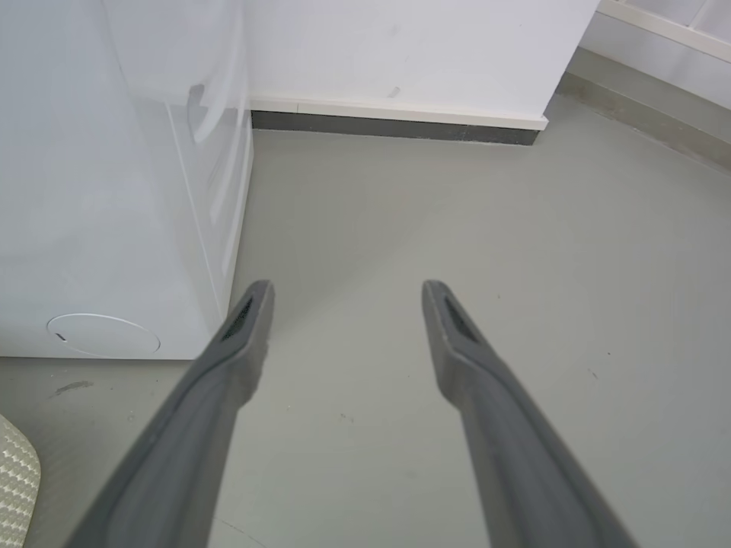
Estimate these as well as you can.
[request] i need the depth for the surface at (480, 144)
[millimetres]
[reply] 939 millimetres or so.
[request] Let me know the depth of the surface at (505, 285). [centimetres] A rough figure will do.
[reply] The camera is 65 centimetres from the surface at (505, 285).
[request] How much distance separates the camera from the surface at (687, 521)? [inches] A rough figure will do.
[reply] The camera is 18 inches from the surface at (687, 521).
